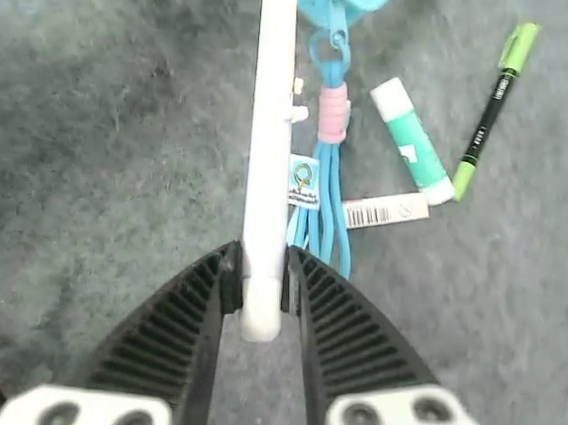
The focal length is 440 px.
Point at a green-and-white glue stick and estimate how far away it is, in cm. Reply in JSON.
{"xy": [392, 99], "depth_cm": 27.2}
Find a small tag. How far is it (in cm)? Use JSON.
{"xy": [304, 195], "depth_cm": 26.4}
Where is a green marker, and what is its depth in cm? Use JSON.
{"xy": [519, 43], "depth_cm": 31.2}
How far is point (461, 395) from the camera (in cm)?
28.4
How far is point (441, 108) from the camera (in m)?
0.300
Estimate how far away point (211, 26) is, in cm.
26.9
